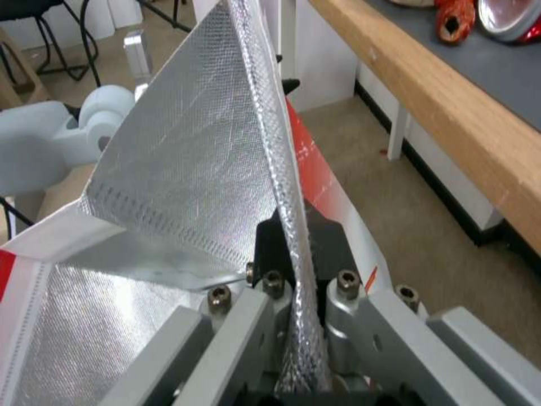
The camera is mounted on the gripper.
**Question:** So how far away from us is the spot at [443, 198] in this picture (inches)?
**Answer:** 43.1 in

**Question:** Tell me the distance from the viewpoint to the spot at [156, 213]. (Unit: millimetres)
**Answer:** 174 mm

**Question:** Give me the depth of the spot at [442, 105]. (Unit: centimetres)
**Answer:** 19.0 cm

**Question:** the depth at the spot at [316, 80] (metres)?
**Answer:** 1.485 m

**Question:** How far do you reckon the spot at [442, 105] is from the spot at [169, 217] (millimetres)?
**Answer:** 195 mm

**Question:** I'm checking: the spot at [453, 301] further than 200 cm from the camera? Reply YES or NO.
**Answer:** NO

